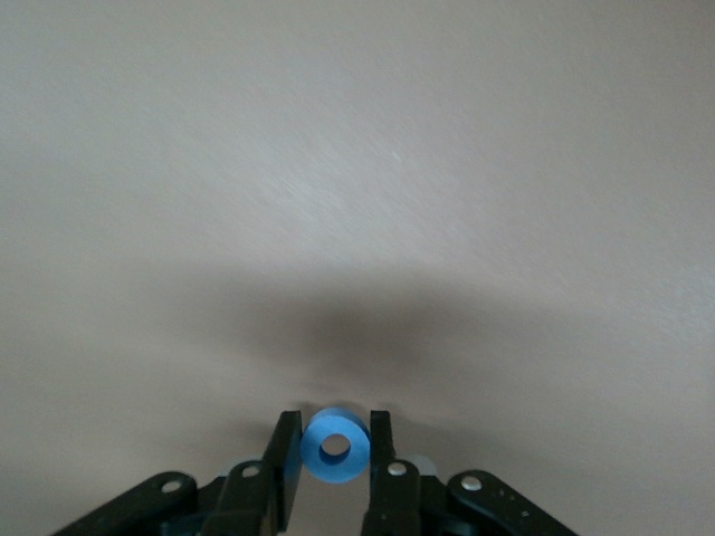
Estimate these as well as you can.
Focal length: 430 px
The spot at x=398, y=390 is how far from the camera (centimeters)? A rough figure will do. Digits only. 18
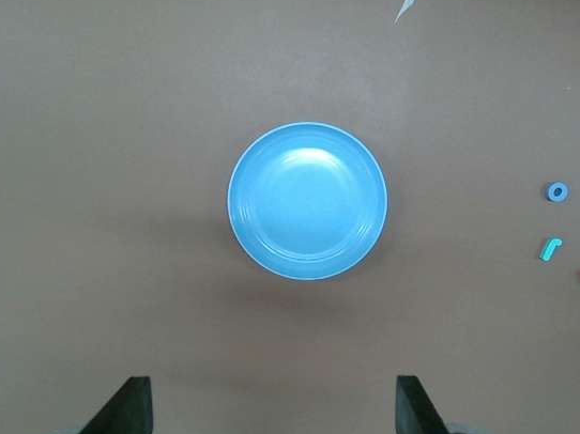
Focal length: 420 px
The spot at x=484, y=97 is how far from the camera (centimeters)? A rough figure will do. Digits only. 51
